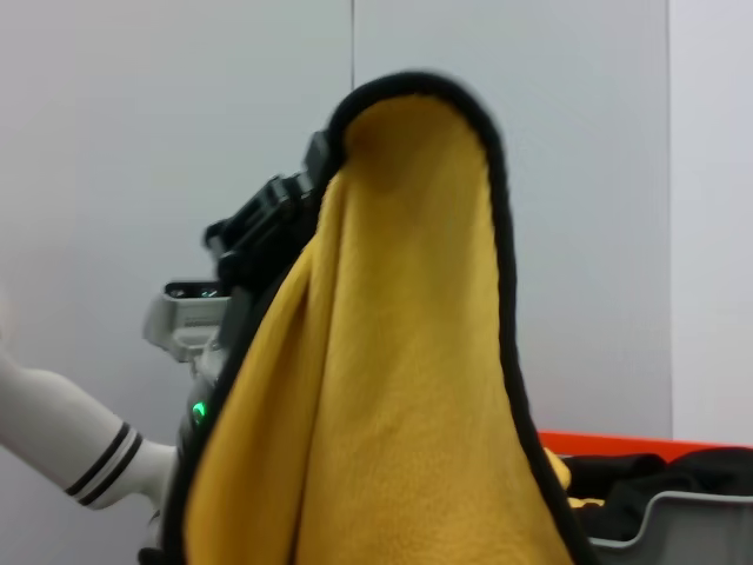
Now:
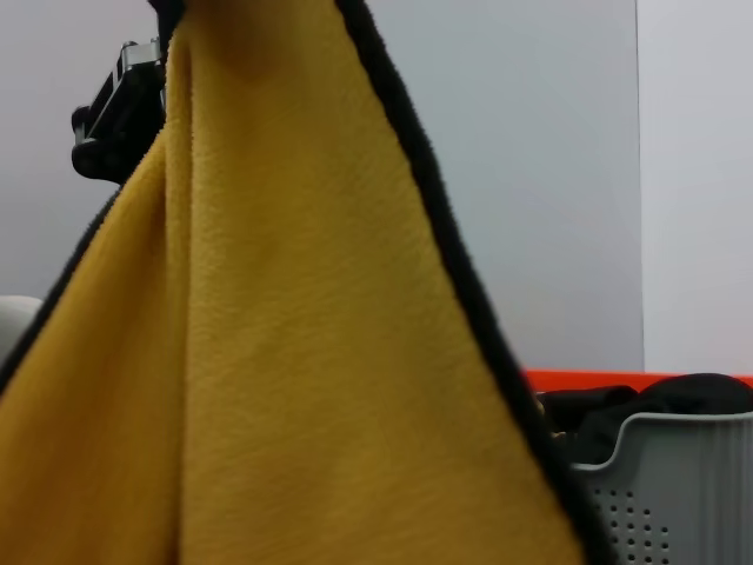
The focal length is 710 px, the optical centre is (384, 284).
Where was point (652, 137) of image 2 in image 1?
[683, 201]
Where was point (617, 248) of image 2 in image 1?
[647, 311]
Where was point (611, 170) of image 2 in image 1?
[641, 232]
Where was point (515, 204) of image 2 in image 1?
[545, 264]
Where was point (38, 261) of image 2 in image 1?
[79, 311]
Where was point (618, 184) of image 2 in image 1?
[648, 246]
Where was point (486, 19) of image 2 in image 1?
[519, 85]
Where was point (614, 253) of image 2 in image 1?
[644, 316]
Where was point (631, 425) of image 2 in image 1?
[658, 504]
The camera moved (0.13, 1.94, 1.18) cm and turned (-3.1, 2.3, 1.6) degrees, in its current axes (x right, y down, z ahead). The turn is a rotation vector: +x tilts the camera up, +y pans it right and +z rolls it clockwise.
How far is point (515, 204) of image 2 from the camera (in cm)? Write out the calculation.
Match in image 1: (545, 264)
Lens distortion: small
Without the rotation = (545, 264) rotated by (3.1, -2.3, -1.6) degrees = (515, 222)
Parallax in y = 222 − 204 = 18 px
Pixels from centre = 222 − 284 = -62 px
Depth = (focal length × move down − pixels from centre × move ahead) / parallax = (710 × 1.94 − (-62) × 1.18) / 18 = (1377.4 − (-73.16)) / 18 = 1450.56 / 18 = 80.6 cm
